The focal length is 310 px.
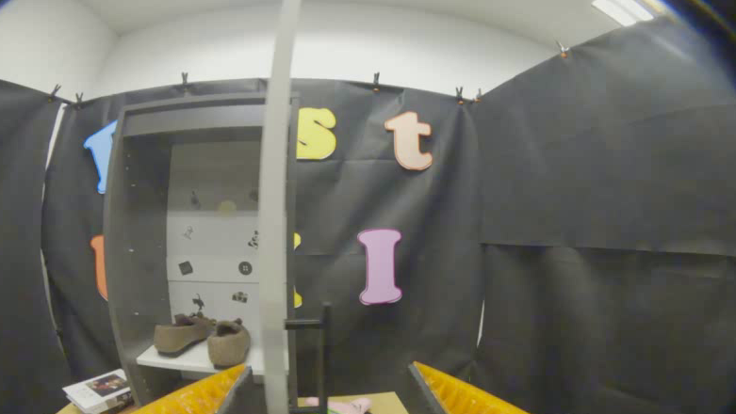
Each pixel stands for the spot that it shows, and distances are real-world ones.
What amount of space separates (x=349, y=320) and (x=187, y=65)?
1.446 metres

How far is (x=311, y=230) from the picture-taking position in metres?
1.072

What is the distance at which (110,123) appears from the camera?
3.001 feet

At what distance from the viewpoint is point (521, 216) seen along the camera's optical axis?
1012 millimetres

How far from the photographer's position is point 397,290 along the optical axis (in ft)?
3.665

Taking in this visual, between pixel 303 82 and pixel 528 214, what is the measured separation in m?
1.040

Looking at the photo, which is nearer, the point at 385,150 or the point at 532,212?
the point at 532,212

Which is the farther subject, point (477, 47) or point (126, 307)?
point (477, 47)

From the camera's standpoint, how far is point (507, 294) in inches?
40.83

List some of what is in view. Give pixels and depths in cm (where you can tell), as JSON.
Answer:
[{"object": "booklets", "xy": [98, 390], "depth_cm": 45.8}, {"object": "pale shelf", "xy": [188, 360], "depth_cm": 49.2}, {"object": "shoe cabinet door", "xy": [278, 265]}]

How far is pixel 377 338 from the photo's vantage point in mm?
1078

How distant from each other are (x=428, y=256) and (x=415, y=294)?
17.8 cm

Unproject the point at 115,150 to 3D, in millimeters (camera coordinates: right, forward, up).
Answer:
(-499, 468, 165)

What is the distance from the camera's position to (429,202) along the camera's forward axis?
1188mm

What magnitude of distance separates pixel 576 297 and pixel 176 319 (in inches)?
43.74

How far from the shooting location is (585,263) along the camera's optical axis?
2.363 feet

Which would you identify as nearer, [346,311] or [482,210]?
[346,311]

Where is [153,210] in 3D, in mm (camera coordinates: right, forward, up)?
(-541, 653, 14)
